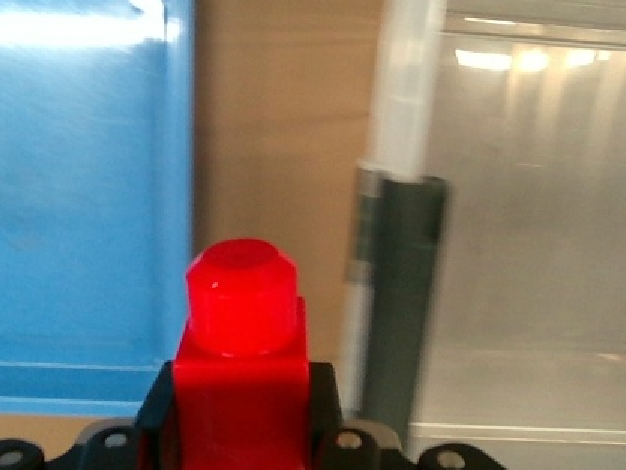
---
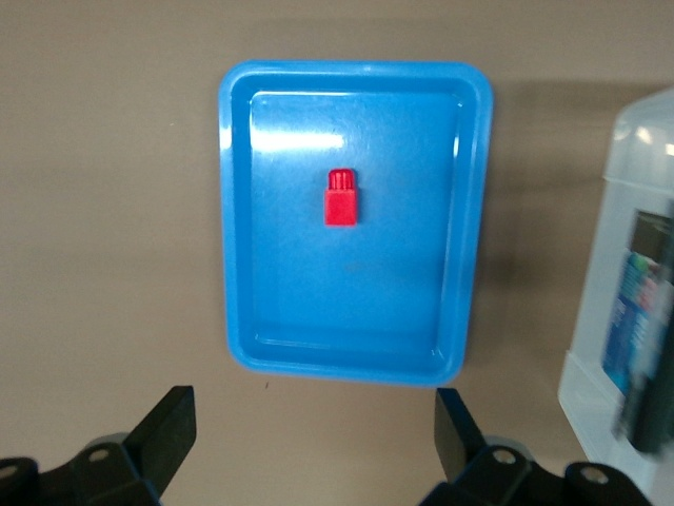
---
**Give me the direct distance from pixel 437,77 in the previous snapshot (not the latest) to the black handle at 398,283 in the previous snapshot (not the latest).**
Around 19.5 centimeters.

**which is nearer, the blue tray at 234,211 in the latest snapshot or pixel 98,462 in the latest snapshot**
Pixel 98,462 in the latest snapshot.

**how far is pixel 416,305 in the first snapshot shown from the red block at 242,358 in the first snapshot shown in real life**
Around 14.5 centimeters.

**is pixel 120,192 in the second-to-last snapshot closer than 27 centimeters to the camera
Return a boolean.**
False

